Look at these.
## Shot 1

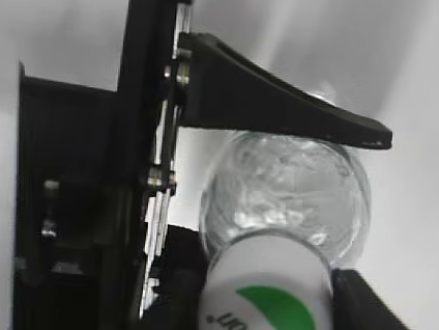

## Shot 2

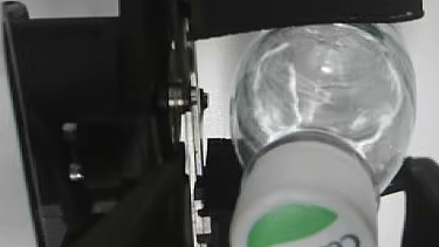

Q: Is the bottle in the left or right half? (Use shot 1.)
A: right
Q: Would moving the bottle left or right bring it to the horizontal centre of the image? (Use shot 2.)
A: left
